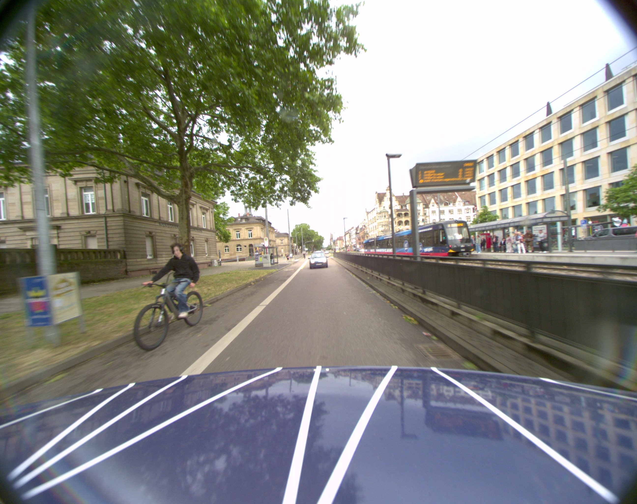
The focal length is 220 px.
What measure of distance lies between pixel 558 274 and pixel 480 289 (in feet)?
34.1

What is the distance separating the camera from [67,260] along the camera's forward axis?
551 inches

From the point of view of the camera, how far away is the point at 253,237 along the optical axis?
2403 inches

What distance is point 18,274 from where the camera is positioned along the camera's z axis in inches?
456

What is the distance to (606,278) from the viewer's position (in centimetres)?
846

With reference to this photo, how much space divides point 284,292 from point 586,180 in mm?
43532

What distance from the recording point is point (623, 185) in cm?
2107

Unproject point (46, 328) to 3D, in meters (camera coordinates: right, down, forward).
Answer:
(-4.60, 1.25, 3.76)

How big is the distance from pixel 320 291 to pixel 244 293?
3.35 metres

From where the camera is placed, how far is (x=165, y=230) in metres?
22.8

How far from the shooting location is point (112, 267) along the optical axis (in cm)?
1675

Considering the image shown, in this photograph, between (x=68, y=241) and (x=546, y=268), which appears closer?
(x=546, y=268)

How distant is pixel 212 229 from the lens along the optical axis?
3256 centimetres

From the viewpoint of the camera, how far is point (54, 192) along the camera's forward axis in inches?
709

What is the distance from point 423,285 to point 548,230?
19051 millimetres

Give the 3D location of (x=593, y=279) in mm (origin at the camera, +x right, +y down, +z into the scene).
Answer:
(10373, 936, 8484)

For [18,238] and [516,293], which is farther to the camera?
[18,238]

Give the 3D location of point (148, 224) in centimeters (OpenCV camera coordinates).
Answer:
(-1572, -279, 2047)

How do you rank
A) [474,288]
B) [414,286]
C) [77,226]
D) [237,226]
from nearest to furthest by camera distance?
[474,288] < [414,286] < [77,226] < [237,226]

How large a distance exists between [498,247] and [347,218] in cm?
1449

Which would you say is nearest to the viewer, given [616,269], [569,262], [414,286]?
[414,286]

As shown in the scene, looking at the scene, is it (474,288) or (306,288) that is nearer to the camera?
(474,288)

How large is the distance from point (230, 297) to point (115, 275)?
1436cm
